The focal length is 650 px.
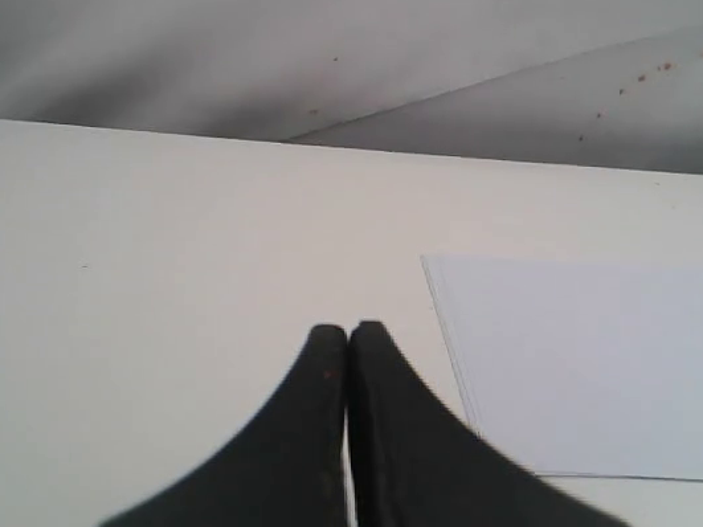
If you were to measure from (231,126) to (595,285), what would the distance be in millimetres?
478

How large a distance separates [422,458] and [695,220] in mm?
655

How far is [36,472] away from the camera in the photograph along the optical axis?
337 millimetres

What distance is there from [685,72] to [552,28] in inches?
6.75

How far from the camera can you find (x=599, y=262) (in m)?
0.555

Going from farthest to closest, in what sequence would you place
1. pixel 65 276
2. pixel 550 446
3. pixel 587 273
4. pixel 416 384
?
pixel 587 273 > pixel 65 276 > pixel 550 446 > pixel 416 384

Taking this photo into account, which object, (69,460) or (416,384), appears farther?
(69,460)

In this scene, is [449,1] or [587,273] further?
[449,1]

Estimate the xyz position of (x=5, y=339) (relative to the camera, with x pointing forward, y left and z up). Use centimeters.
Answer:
(41.1, 21.6, -4.7)

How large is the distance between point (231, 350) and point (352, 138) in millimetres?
455

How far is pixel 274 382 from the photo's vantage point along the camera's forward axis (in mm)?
403

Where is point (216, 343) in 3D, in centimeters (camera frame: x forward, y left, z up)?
(42.6, 8.8, -5.2)

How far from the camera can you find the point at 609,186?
68.6 centimetres

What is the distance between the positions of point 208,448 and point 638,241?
16.73 inches

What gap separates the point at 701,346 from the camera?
475 mm

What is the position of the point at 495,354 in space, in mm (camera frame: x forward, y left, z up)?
(445, -97, -61)

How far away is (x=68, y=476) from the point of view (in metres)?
0.336

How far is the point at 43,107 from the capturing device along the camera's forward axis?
0.783 m

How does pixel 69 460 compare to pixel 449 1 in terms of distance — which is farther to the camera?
pixel 449 1

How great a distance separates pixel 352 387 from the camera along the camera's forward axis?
0.323ft

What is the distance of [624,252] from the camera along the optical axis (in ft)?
1.883

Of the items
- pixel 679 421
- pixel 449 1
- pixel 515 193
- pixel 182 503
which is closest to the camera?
pixel 182 503

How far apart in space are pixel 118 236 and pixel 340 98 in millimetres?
359
